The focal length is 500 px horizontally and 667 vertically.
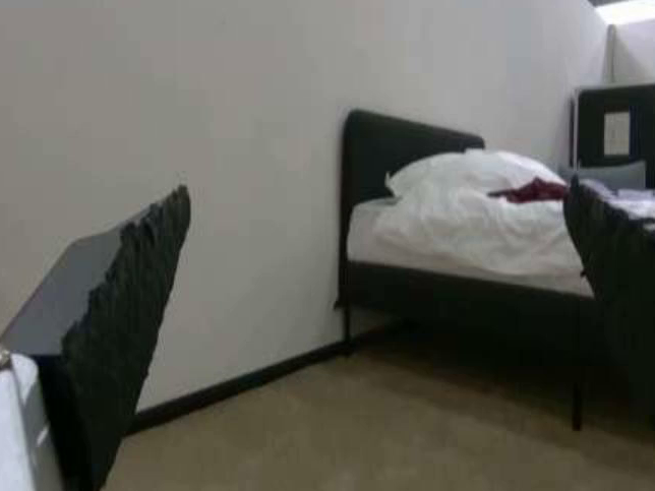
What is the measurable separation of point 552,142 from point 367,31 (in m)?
2.719

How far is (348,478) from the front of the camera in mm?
1339

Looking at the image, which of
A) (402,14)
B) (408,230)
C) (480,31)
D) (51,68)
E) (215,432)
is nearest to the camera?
(51,68)

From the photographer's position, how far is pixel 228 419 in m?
1.656

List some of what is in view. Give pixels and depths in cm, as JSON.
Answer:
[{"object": "bed", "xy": [499, 243], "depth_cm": 172.2}]

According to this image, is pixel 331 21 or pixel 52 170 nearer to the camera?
pixel 52 170

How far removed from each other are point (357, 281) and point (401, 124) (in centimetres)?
66.2

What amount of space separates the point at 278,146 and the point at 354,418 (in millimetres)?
805

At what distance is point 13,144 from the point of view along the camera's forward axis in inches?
49.60

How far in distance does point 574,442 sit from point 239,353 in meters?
1.125

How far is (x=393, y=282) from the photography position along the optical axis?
204.3cm

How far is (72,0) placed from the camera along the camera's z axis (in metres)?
1.330

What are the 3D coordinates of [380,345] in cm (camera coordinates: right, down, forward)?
(26.1, 35.4, 240.3)

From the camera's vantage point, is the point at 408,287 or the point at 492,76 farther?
the point at 492,76

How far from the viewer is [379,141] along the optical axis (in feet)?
7.541

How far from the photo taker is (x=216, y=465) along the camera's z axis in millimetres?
1396

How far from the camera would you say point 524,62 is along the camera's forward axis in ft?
12.146

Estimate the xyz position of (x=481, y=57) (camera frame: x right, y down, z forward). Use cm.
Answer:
(101.1, -92.7, 317.0)
